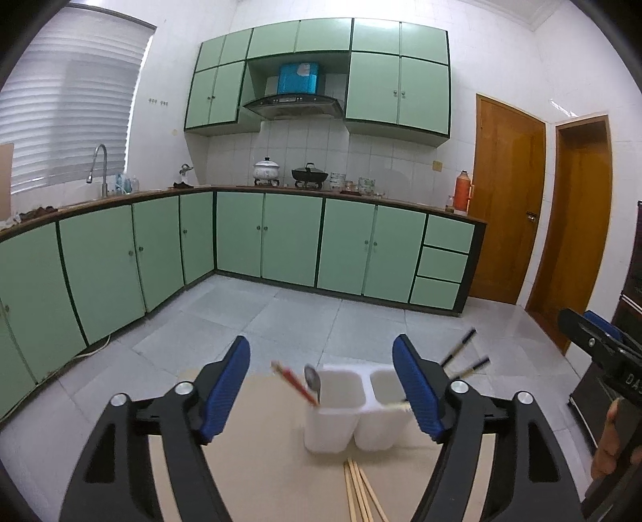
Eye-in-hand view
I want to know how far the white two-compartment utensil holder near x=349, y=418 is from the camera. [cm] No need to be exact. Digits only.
24
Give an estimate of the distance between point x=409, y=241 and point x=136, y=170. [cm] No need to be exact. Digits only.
221
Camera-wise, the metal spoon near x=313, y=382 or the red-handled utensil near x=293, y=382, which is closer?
red-handled utensil
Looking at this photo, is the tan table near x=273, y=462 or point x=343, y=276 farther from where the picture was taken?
point x=343, y=276
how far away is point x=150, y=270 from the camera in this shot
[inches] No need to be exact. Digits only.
50
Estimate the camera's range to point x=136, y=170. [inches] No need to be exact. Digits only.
57
